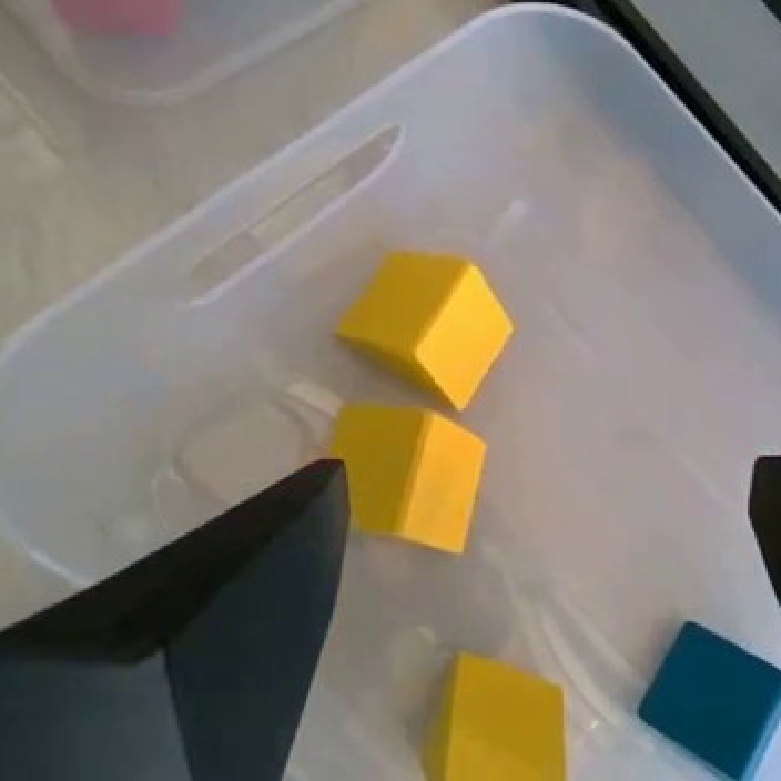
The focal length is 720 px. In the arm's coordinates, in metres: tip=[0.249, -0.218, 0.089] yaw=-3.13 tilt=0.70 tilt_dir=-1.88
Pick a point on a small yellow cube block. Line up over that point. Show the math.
Small yellow cube block: pixel (411, 455)
Going straight down, the gripper lands at: (444, 544)
Error right in the picture ≈ -0.011 m
Error up in the picture ≈ 0.020 m
Picture right, in the arm's axes = (cos(yaw), sin(yaw)) = (cos(-3.13), sin(-3.13)) = (-1.000, -0.012)
Picture up, in the arm's axes = (-sin(yaw), cos(yaw)) = (0.012, -1.000)
Move = error right × picture right + error up × picture up = -0.011 × (-1.000, -0.012) + 0.020 × (0.012, -1.000) = (0.011, -0.020) m
Goal = tip + move = (0.249, -0.218) + (0.011, -0.020) = (0.260, -0.238) m
Distance to move = √(0.011² + (-0.020)²) = 0.023 m
Lined up already (within 0.02 m)? 0.023 ≥ 0.02, so no
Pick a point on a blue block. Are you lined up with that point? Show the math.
Blue block: pixel (717, 695)
Going straight down, the gripper lands at: (444, 544)
Error right in the picture ≈ 0.078 m
Error up in the picture ≈ -0.039 m
Picture right, in the arm's axes = (cos(yaw), sin(yaw)) = (cos(-3.13), sin(-3.13)) = (-1.000, -0.012)
Picture up, in the arm's axes = (-sin(yaw), cos(yaw)) = (0.012, -1.000)
Move = error right × picture right + error up × picture up = 0.078 × (-1.000, -0.012) + (-0.039) × (0.012, -1.000) = (-0.078, 0.038) m
Goal = tip + move = (0.249, -0.218) + (-0.078, 0.038) = (0.171, -0.180) m
Distance to move = √((-0.078)² + 0.038²) = 0.087 m
Lined up (within 0.02 m)? 0.087 ≥ 0.02, so no
